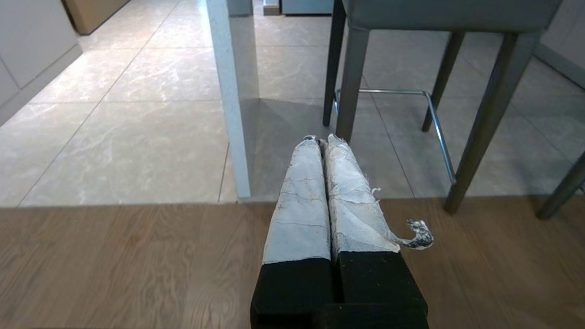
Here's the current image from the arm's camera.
### Could you estimate how far the spot at (x=428, y=59) is from the camera?
[A] 173.3cm [B] 82.7cm
A

### If I'm looking through this camera, how far away is the wood floor at (x=121, y=261)?
[A] 81.7cm [B] 39.9cm [C] 342.8cm [D] 167.3cm
A

### Length of the straight line joining the wood floor at (x=121, y=261) and the spot at (x=32, y=155)?
[A] 62.3cm [B] 296.9cm [C] 136.0cm
A

### distance from camera to the spot at (x=32, y=155)?
[A] 111.1cm [B] 54.4cm [C] 226.8cm
A

